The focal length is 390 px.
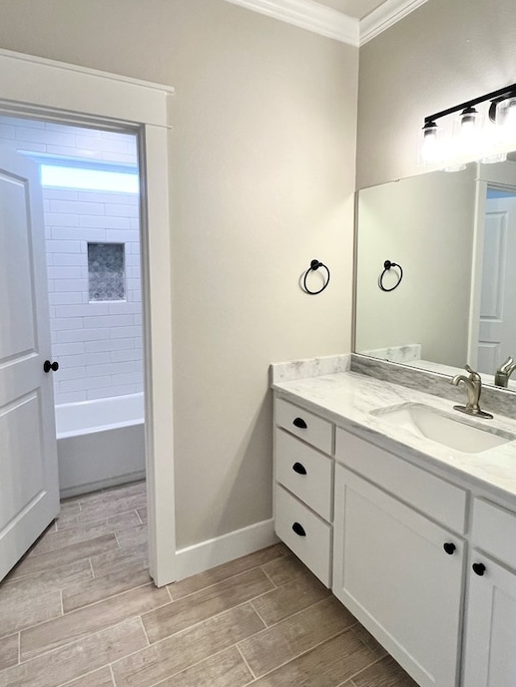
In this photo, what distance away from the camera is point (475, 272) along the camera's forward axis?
65.7 inches

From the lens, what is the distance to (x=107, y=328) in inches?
129

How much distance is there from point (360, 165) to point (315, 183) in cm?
30

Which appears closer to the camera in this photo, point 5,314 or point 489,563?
point 489,563

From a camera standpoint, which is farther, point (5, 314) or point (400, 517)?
point (5, 314)

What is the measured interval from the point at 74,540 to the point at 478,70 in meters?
2.86

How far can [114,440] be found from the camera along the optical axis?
2.57 meters

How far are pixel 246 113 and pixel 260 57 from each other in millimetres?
271

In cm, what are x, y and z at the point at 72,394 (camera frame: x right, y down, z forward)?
(-153, 41, 319)

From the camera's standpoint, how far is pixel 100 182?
310cm

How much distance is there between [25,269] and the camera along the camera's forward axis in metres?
1.84

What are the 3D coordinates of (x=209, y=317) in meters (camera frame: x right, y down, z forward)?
(-0.22, -0.12, 1.75)

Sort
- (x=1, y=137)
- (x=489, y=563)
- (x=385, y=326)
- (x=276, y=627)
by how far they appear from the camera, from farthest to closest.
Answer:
(x=1, y=137) > (x=385, y=326) > (x=276, y=627) > (x=489, y=563)

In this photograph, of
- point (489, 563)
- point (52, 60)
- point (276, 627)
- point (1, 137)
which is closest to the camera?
point (489, 563)

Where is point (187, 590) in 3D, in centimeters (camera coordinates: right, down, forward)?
(-32, 110, 182)

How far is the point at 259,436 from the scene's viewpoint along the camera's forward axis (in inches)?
78.6

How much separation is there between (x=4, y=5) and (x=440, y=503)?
2.12m

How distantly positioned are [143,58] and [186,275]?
0.87 m

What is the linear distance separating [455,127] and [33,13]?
5.42ft

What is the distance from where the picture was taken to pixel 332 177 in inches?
78.0

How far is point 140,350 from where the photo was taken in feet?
11.3

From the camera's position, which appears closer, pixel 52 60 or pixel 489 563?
pixel 489 563

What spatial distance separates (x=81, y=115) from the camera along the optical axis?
137cm
